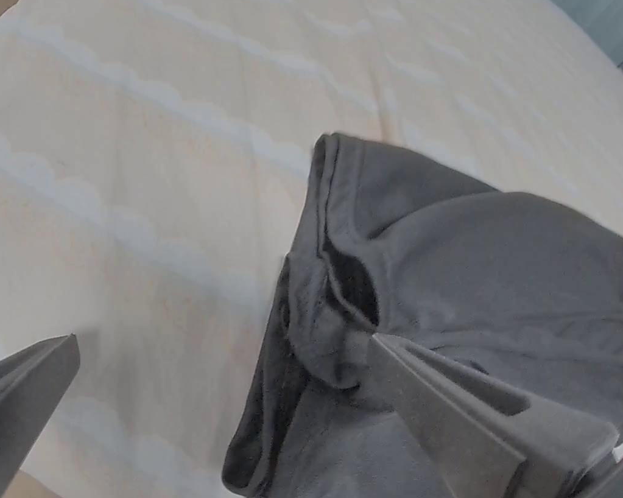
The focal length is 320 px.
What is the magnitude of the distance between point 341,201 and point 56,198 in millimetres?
135

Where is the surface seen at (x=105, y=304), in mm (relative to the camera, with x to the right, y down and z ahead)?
(-80, 25, 110)

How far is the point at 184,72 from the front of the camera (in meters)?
0.155

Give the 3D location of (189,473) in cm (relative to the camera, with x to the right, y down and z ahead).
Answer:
(-4.2, 9.2, 11.0)

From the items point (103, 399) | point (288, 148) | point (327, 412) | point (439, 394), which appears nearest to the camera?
point (439, 394)

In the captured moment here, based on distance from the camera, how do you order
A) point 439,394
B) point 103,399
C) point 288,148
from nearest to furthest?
point 439,394 → point 103,399 → point 288,148

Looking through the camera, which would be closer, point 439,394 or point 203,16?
point 439,394

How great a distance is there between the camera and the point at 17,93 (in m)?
0.107

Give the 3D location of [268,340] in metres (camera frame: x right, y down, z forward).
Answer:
(-0.017, 0.039, 0.133)

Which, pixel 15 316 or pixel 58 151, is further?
pixel 58 151

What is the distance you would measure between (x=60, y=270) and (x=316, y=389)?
11.6 cm

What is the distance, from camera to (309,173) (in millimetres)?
166

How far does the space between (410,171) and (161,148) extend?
0.438 ft

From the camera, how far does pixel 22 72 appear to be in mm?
111

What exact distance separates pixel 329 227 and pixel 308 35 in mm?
160

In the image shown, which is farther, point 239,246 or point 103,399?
point 239,246

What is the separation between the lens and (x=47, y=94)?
11.6 cm

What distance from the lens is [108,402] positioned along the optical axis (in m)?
0.103

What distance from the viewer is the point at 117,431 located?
103 millimetres

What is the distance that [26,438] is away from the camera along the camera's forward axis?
53 mm

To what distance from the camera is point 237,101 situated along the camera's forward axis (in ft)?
0.536

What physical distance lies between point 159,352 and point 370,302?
0.087 meters

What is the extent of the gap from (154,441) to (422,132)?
0.236 m
